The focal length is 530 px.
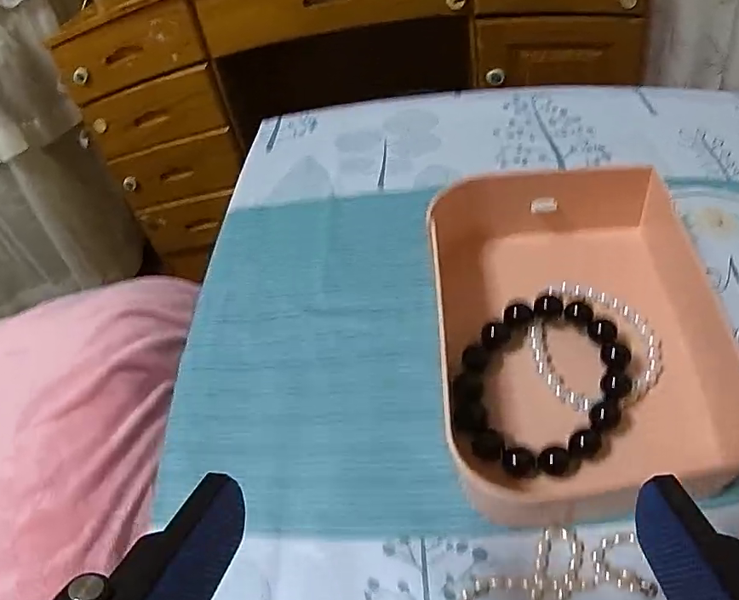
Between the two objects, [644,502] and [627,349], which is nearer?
[644,502]

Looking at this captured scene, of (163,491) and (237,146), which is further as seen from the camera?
(237,146)

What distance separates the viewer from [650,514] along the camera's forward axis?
0.094m

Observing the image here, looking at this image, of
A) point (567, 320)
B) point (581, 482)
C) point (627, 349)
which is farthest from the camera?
point (567, 320)

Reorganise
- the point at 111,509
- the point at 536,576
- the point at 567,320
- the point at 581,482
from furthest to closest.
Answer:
the point at 111,509, the point at 567,320, the point at 581,482, the point at 536,576

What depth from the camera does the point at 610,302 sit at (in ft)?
0.852

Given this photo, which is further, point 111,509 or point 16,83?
point 16,83

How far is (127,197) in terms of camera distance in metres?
1.154

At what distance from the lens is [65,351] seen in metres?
0.500

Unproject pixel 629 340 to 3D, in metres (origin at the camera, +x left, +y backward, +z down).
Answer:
(-0.131, -0.243, 0.019)

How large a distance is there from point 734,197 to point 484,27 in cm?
69.8

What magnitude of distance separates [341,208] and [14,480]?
41.3 centimetres

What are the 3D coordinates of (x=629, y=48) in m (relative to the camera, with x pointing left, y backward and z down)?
(-0.484, -0.843, -0.501)

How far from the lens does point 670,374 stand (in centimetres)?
22.6

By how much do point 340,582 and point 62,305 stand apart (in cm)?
52.7

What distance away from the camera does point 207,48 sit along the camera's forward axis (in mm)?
892

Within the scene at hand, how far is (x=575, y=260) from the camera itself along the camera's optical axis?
28.4 centimetres

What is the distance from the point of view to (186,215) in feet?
3.950

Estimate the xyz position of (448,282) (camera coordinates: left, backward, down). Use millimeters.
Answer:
(-43, -284, -9)

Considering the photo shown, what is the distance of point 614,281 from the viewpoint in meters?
0.269

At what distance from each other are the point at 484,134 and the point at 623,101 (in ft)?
0.442

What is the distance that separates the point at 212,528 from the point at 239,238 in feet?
0.917

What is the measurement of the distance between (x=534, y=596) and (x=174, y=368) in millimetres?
435
